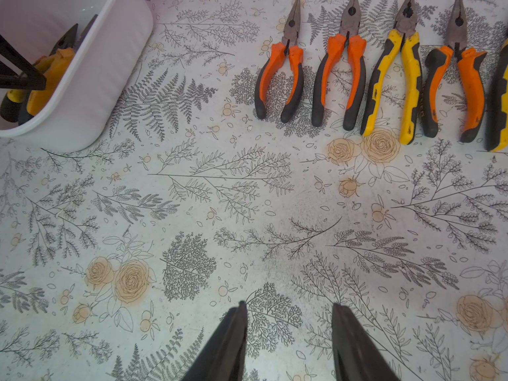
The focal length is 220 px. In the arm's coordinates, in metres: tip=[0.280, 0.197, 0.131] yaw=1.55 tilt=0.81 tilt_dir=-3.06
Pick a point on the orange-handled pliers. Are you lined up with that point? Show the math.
Orange-handled pliers: pixel (287, 47)
Spot straight below the gripper: (300, 299)
Error right in the picture ≈ -0.010 m
Error up in the picture ≈ 0.264 m
Picture right, in the arm's axes = (cos(yaw), sin(yaw)) = (cos(1.55), sin(1.55)) = (0.021, 1.000)
Picture up, in the arm's axes = (-sin(yaw), cos(yaw)) = (-1.000, 0.021)
Move = error right × picture right + error up × picture up = -0.010 × (0.021, 1.000) + 0.264 × (-1.000, 0.021) = (-0.264, -0.004) m
Target = tip + move = (0.280, 0.197) + (-0.264, -0.004) = (0.016, 0.193) m
Distance to move = √((-0.264)² + (-0.004)²) = 0.264 m
Lined up (within 0.02 m)? 0.264 ≥ 0.02, so no
